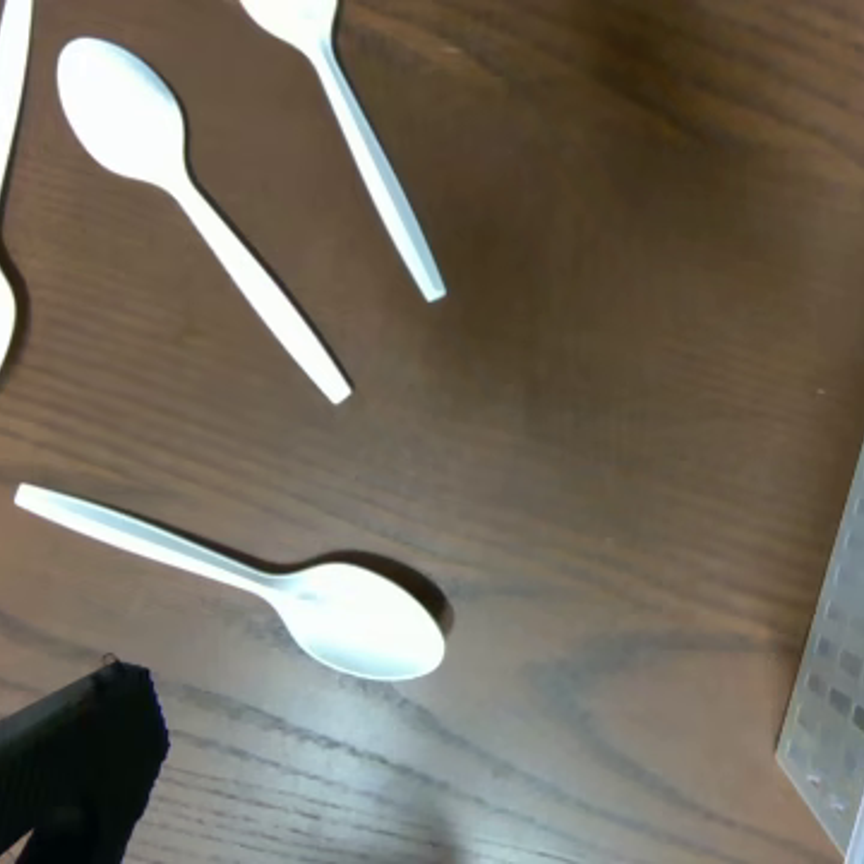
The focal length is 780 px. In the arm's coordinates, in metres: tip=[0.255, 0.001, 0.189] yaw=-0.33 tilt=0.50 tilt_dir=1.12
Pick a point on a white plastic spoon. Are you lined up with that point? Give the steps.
White plastic spoon: at (116, 97)
Going straight down, the gripper lands at: (475, 540)
Error right in the picture ≈ -0.136 m
Error up in the picture ≈ 0.164 m
Picture right, in the arm's axes = (cos(yaw), sin(yaw)) = (cos(-0.33), sin(-0.33)) = (0.946, -0.324)
Picture up, in the arm's axes = (-sin(yaw), cos(yaw)) = (0.324, 0.946)
Move = error right · picture right + error up · picture up = -0.136 · (0.946, -0.324) + 0.164 · (0.324, 0.946) = (-0.076, 0.199) m
Goal = tip + move = (0.255, 0.001) + (-0.076, 0.199) = (0.179, 0.200) m
Distance to move = √((-0.076)² + 0.199²) = 0.213 m
Lined up (within 0.02 m)? 0.213 ≥ 0.02, so no
